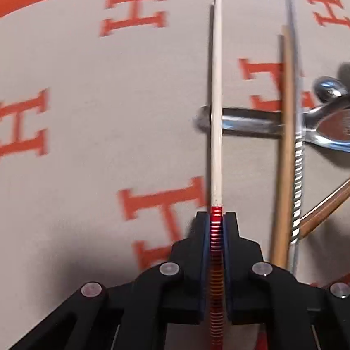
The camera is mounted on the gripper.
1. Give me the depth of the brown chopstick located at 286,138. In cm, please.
14.1 cm
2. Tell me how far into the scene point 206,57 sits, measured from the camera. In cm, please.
15.5 cm
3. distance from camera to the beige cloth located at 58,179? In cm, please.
14.0 cm
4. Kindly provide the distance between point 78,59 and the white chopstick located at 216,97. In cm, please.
9.8 cm
